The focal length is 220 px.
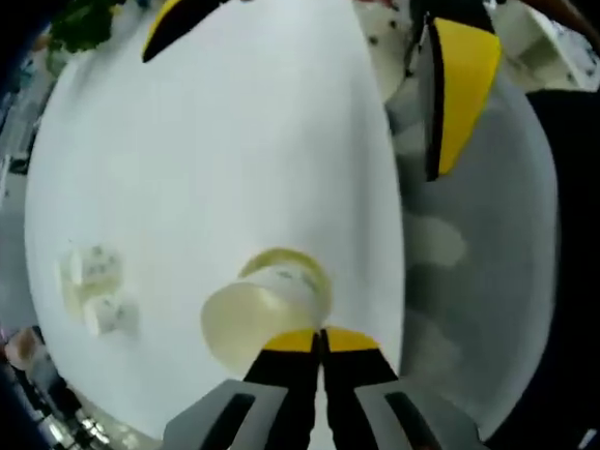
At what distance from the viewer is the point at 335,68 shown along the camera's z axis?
243 millimetres

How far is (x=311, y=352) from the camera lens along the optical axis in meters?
0.079

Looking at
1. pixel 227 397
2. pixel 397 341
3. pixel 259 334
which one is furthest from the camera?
pixel 397 341

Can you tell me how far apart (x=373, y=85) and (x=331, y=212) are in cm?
18.5

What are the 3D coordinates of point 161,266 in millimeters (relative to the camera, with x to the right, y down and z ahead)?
(-187, 53, 250)

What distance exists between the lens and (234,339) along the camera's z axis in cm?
10.2

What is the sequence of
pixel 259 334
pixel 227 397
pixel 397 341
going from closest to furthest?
1. pixel 227 397
2. pixel 259 334
3. pixel 397 341

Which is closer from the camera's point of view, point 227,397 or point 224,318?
point 227,397

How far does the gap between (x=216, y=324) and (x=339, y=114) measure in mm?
251

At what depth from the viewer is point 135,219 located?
253 mm

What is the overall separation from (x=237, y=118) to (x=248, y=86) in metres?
0.052

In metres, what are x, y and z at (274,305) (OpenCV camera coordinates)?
(-0.012, 0.037, 0.096)

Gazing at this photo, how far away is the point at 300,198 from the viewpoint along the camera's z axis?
0.243m

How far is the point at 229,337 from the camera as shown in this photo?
0.336ft

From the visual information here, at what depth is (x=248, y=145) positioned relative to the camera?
247 millimetres

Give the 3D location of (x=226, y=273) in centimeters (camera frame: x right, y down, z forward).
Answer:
(-8.7, 5.6, 24.6)

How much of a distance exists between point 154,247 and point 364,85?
0.351 meters

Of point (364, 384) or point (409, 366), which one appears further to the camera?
point (409, 366)

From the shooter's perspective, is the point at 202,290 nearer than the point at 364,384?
No

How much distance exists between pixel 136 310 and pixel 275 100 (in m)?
0.360

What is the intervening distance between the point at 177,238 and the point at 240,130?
6.08 inches

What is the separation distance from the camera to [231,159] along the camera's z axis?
24.7 cm

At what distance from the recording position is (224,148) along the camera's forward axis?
248mm
